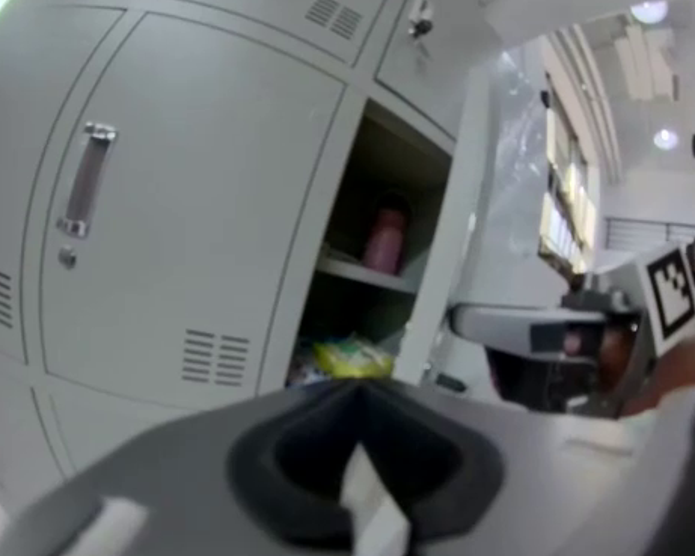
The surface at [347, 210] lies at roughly 66.9 cm from the camera.
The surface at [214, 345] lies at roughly 21.8 cm from the camera.
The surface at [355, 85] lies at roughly 22.5 cm from the camera.
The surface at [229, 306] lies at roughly 21.9 cm from the camera.
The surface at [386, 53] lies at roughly 23.1 cm from the camera.
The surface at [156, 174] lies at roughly 16.5 cm from the camera.
